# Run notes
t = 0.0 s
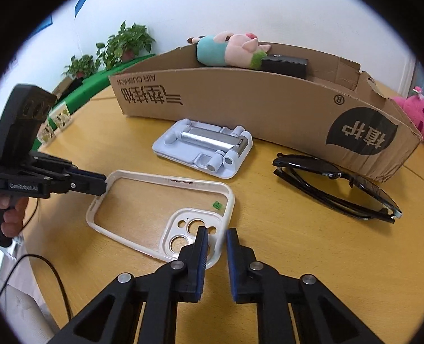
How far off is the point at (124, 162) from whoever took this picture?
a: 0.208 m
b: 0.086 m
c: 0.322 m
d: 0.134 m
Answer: a
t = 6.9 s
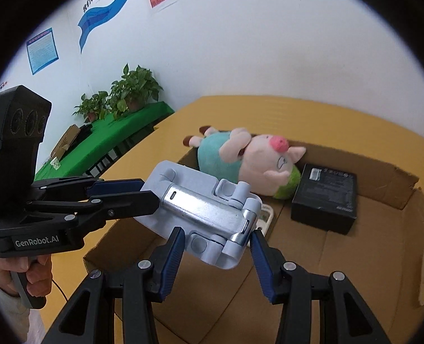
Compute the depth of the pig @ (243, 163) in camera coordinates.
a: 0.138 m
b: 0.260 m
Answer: b
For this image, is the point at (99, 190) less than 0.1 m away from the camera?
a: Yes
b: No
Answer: b
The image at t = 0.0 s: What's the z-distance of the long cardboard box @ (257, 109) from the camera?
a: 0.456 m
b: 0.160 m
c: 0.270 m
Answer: b
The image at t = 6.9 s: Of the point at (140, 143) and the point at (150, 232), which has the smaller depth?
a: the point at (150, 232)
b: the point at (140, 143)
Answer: a
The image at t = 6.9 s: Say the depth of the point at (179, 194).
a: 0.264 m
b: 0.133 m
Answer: b
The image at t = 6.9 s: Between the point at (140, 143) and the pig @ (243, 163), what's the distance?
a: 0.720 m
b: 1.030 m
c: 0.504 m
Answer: c
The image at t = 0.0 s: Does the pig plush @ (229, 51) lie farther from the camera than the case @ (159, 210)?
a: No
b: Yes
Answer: b
